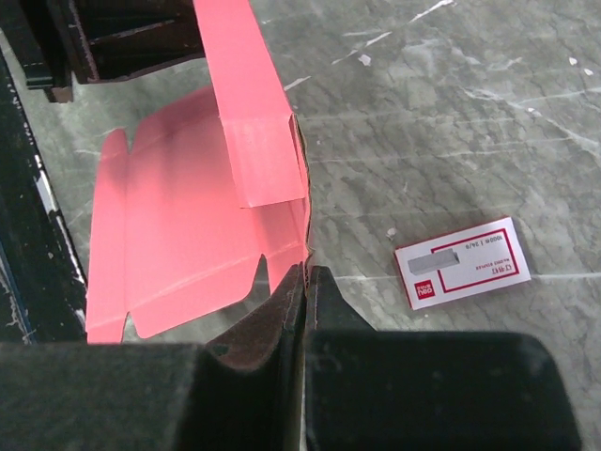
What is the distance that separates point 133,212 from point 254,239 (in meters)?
0.090

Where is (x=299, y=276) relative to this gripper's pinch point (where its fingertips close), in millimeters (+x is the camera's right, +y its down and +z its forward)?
(-5, -2, -20)

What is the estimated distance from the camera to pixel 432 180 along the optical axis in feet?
0.811

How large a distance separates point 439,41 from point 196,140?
0.540ft

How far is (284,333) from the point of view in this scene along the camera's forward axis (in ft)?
0.278

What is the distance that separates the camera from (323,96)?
0.267m

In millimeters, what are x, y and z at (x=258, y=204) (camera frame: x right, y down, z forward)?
(-13, -7, 128)

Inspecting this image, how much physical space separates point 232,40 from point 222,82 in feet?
0.093

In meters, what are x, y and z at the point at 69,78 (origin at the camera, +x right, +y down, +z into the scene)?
(-0.107, -0.068, 0.194)

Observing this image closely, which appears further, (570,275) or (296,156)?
(570,275)

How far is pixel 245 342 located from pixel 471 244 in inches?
7.23

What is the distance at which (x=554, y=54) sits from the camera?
22.8 cm

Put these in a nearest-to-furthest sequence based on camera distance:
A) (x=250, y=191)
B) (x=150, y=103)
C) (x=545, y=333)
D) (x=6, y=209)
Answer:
1. (x=250, y=191)
2. (x=545, y=333)
3. (x=150, y=103)
4. (x=6, y=209)

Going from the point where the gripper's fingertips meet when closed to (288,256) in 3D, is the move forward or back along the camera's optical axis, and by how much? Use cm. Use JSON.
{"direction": "forward", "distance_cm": 5.1}

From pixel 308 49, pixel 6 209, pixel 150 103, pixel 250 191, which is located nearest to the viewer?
pixel 250 191

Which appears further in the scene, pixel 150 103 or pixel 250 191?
pixel 150 103

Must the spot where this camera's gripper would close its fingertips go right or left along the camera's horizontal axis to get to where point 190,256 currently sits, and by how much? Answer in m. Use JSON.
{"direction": "left", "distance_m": 0.062}

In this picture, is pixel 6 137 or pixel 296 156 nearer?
pixel 296 156

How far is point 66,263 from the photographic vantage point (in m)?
0.324

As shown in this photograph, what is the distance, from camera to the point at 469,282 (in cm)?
22.7

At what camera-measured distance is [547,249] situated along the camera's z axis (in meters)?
0.229

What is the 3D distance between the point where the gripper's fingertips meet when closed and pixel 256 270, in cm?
5.8

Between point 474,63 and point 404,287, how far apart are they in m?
0.144

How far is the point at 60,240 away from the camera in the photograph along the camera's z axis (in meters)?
0.325

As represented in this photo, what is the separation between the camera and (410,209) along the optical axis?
0.251 metres

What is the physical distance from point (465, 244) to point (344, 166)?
0.293ft

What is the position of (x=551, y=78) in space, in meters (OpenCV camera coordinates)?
(0.148, -0.086, 0.228)
